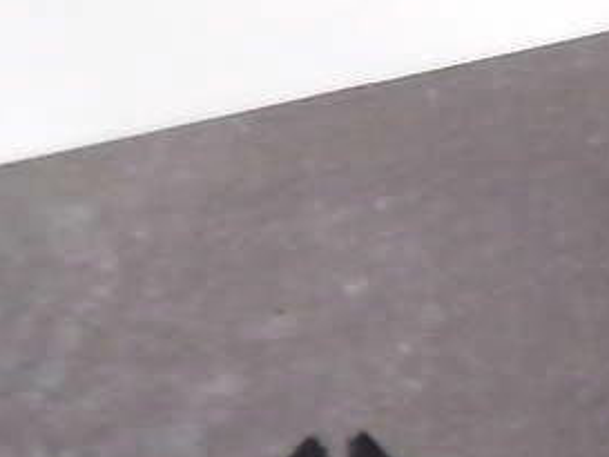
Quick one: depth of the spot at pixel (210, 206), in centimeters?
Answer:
64.0 cm
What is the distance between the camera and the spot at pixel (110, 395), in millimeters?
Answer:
486 mm
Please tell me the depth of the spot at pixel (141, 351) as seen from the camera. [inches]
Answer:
20.2 in
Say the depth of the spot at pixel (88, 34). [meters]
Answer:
0.727 m
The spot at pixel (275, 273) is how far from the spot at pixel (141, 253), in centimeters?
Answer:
10.2 cm
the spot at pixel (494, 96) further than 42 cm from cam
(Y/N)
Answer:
Y
